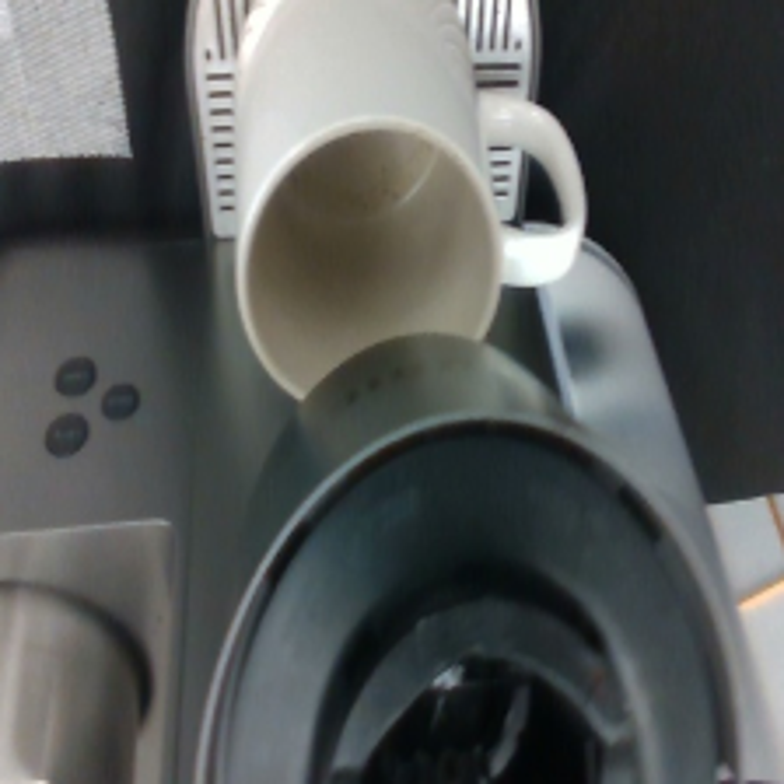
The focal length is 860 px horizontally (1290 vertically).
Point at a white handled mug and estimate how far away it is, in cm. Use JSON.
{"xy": [365, 208], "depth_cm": 38.7}
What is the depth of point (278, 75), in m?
0.310
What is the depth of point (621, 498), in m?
0.165
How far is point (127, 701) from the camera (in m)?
0.347
